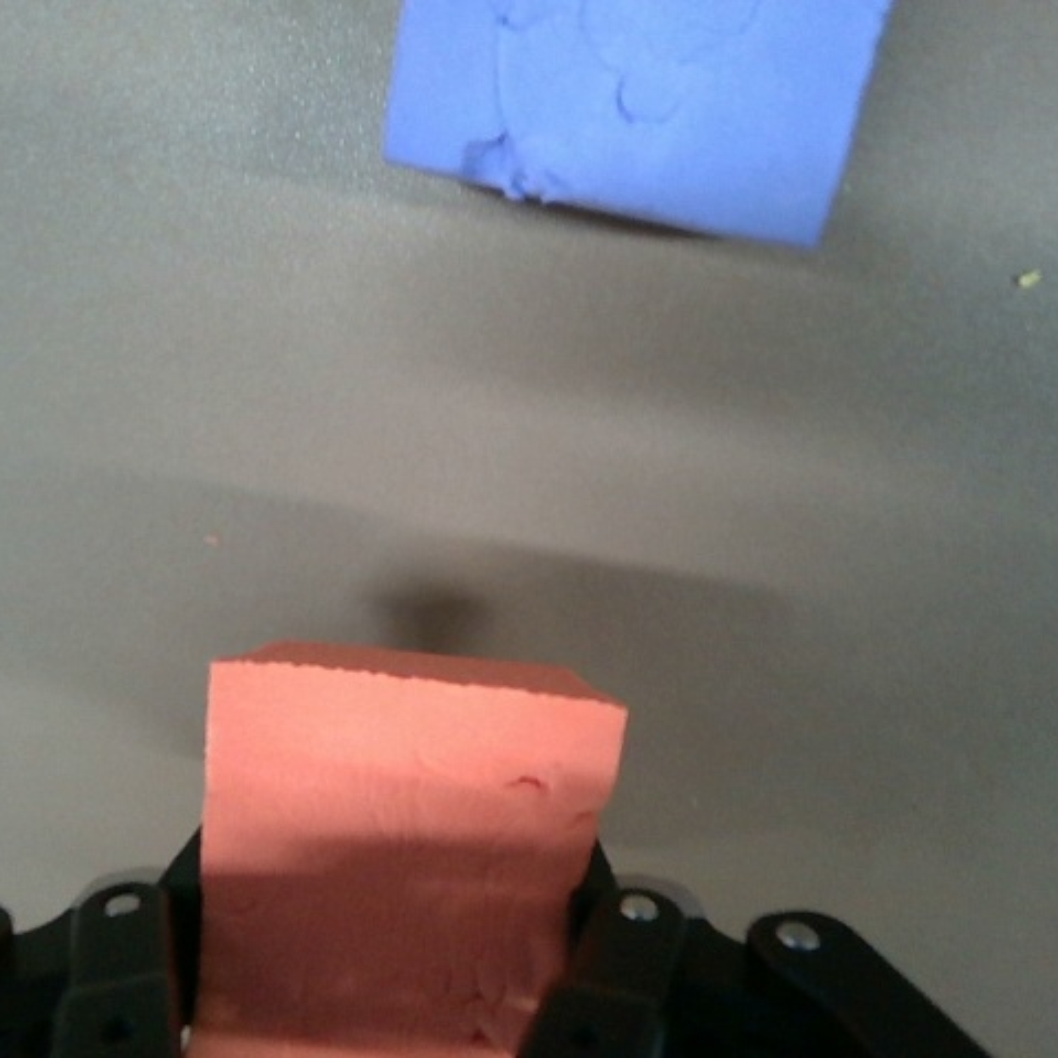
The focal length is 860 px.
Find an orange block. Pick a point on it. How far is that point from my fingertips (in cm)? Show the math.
Where the fingertips would meet: at (402, 861), depth ~ 16.4 cm
Orange block: at (402, 803), depth ~ 11.6 cm
Ahead = object depth - fingertip depth = 11.6 - 16.4 = -4.8 cm
Right of the fingertips ~ 0.3 cm
Down from the fingertips ~ -2.6 cm
Distance = sqrt(ahead**2 + right**2 + down**2) = sqrt((-4.8)**2 + 0.3**2 + (-2.6)**2) = 5.5 cm
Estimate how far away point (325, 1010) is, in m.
0.119
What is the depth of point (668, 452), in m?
0.186
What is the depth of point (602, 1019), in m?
0.086
